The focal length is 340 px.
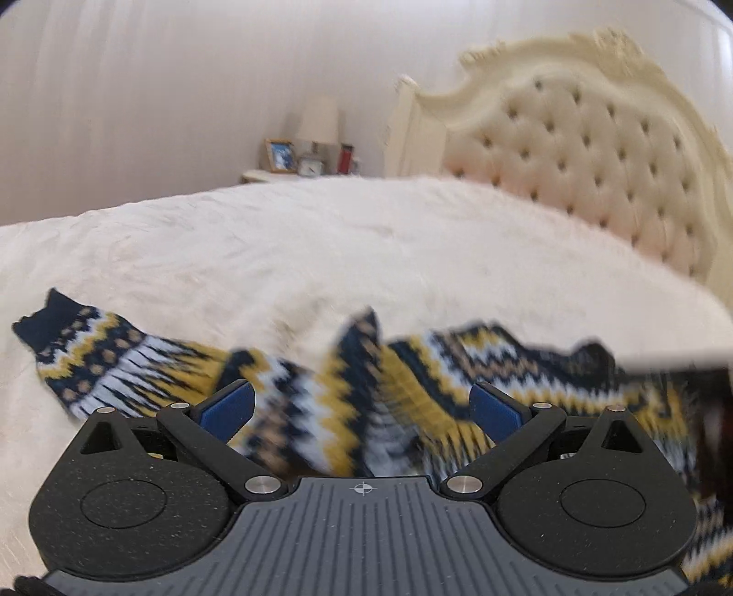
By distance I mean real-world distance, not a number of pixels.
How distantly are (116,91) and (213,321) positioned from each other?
1.126 m

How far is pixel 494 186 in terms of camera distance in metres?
1.205

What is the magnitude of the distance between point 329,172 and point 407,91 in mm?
519

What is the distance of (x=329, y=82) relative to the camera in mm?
1451

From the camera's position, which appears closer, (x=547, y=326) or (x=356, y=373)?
(x=356, y=373)

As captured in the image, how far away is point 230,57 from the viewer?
1036mm

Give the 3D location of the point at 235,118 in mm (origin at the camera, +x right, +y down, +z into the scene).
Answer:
(-549, -809, 1215)

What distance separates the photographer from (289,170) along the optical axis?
144.3cm

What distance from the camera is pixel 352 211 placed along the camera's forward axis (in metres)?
0.679

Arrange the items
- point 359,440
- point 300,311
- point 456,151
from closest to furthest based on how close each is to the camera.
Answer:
point 359,440, point 300,311, point 456,151

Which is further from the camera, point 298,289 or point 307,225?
point 307,225

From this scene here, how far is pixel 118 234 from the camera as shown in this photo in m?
0.379

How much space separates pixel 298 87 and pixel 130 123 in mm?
860

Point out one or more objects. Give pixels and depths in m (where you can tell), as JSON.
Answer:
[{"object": "cream tufted headboard", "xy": [595, 155], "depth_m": 0.954}, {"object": "red bottle", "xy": [346, 158], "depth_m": 1.438}, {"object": "small knitted sweater", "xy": [347, 394], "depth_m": 0.192}, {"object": "pale curtain", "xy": [137, 92], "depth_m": 0.811}, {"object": "lamp", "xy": [318, 123], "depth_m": 1.416}, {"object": "navy cuff", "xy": [50, 321]}]

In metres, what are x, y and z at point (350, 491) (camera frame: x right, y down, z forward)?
(-0.003, 0.035, 0.059)

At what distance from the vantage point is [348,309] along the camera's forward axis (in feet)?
1.179

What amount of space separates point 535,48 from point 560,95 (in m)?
0.227

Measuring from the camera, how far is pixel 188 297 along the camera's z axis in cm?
30.6
